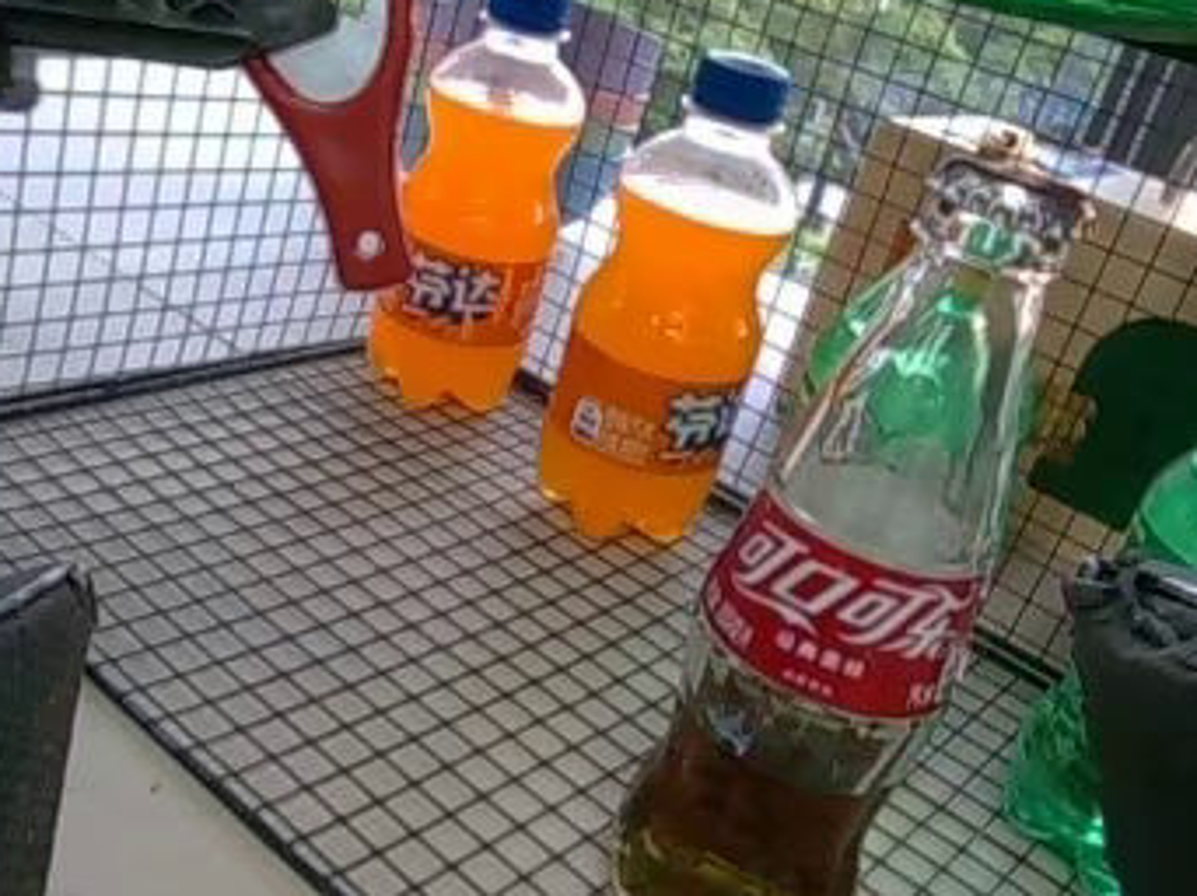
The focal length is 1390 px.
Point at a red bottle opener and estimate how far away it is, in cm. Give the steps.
Location: (330, 92)
Edge pixels: (263, 96), (402, 85)
Span in the image = sqrt((402 - 263)^2 + (96 - 85)^2) = 139 px
Real span ≈ 3.3 cm
Depth = focal length * real span / span in the image = 1390 * 3.3 / 139 = 33.0 cm
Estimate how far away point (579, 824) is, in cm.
33.8
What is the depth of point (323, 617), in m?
0.388
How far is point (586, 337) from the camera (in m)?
0.441
